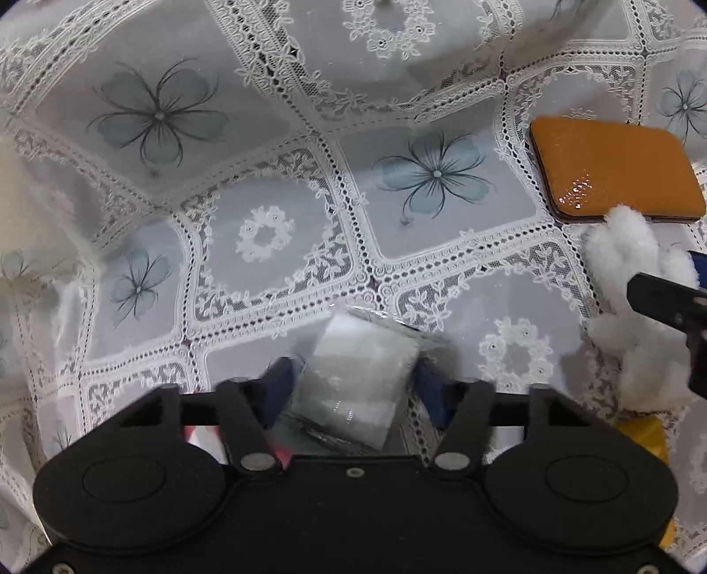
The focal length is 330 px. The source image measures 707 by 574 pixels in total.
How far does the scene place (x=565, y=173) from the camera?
17.2 cm

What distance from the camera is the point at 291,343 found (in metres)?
0.18

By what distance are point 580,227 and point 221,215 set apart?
24.9 centimetres

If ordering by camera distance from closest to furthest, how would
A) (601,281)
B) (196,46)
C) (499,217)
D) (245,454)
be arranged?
1. (245,454)
2. (196,46)
3. (601,281)
4. (499,217)

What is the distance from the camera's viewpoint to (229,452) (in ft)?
0.20

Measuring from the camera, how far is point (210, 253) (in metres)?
0.23

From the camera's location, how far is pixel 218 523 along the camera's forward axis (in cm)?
4.2

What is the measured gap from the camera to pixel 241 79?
0.404 feet

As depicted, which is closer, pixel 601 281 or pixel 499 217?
pixel 601 281

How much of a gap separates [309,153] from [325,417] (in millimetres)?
152

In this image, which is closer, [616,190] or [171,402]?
[171,402]

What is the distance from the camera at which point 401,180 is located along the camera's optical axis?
0.704 feet

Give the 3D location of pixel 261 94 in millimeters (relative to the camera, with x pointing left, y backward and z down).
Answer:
(46, -134, -93)

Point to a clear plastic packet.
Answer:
(354, 389)

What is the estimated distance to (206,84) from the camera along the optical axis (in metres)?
0.12

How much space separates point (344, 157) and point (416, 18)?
0.10 metres

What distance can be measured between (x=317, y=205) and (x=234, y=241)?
65 millimetres

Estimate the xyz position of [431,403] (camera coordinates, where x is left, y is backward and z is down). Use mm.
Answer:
(-27, -111, 41)
